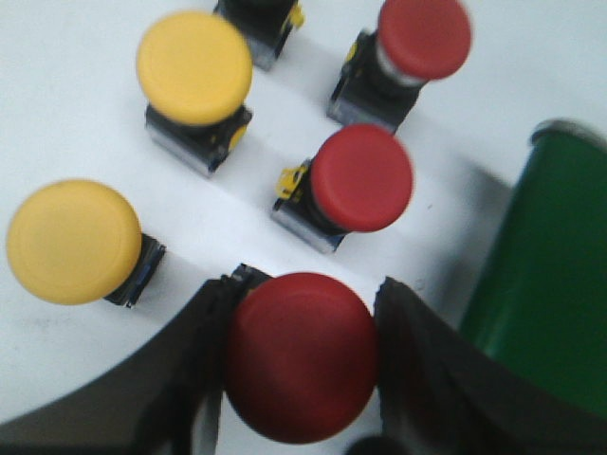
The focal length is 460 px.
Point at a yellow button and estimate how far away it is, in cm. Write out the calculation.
Pixel: (74, 232)
Opposite edges: (73, 180), (73, 303)
Span in pixels = 303 - 180 = 123 px
Actual span ≈ 3.7 cm
Distance = focal length × actual span / span in pixels = 460 × 3.7 / 123 = 13.8 cm
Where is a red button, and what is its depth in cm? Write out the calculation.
Pixel: (300, 370)
Opposite edges: (226, 358), (377, 358)
Span in pixels = 377 - 226 = 151 px
Actual span ≈ 3.6 cm
Distance = focal length × actual span / span in pixels = 460 × 3.6 / 151 = 11.0 cm
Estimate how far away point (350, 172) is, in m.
0.163
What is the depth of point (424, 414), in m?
0.087
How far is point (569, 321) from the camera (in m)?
0.177
